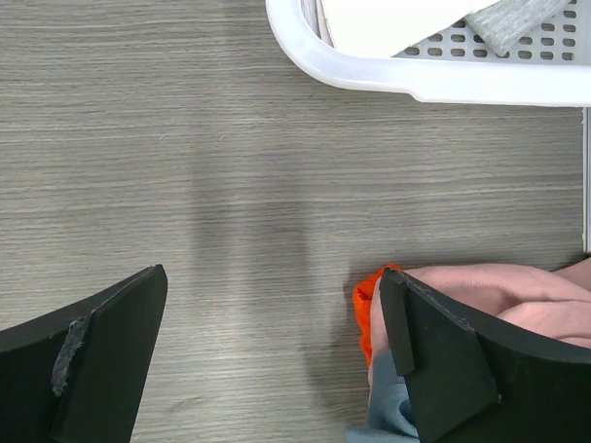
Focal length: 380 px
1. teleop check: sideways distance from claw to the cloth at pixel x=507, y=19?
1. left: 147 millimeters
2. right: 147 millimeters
2. right: 147 millimeters
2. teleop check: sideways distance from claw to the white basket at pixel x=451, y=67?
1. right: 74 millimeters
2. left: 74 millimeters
1. right: 74 millimeters
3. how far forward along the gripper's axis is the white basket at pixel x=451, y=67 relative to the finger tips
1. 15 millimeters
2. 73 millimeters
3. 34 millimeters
2. 73 millimeters
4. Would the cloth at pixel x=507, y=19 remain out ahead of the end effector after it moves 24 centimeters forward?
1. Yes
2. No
2. No
